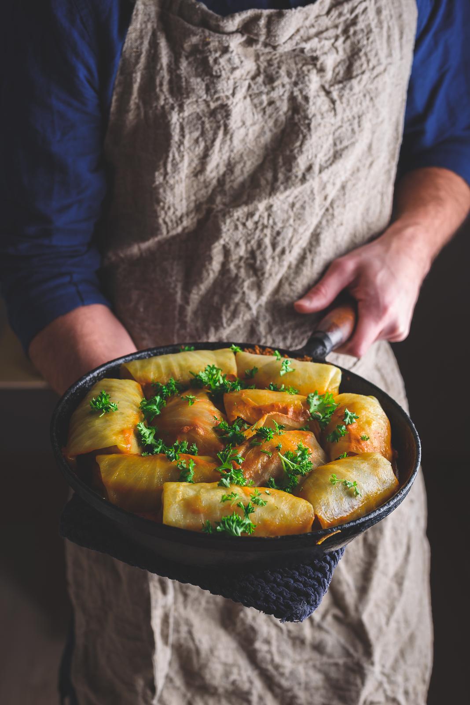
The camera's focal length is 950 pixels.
From the camera's viewpoint, the farther of the spot at column 149, row 117 and the cabbage roll located at column 214, row 509 is the spot at column 149, row 117.
The 3D distance between the spot at column 362, row 10 and the cast iron skillet located at column 245, row 544 comes to 0.609 m.
Relative to the camera, the cast iron skillet located at column 245, row 544 sits at a depth of 0.678 m.
Measured from the camera, the textured knitted cloth located at column 226, row 583 is 0.725 m away.
From where the picture was taken, the spot at column 258, row 365 is about 0.865 m away.
The distance between the lens and the spot at column 362, row 10 is 1.006 m.
